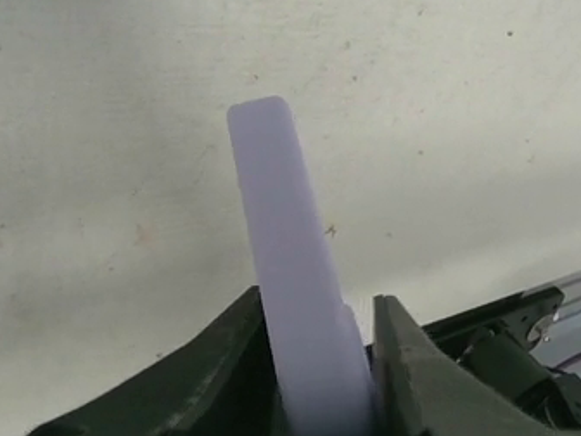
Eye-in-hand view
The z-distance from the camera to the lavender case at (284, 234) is 0.115 m.
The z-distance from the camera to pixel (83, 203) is 0.256 m.
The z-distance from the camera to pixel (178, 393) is 0.088 m.
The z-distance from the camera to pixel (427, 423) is 0.076 m.
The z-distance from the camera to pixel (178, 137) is 0.260 m.
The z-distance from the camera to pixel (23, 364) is 0.288 m.
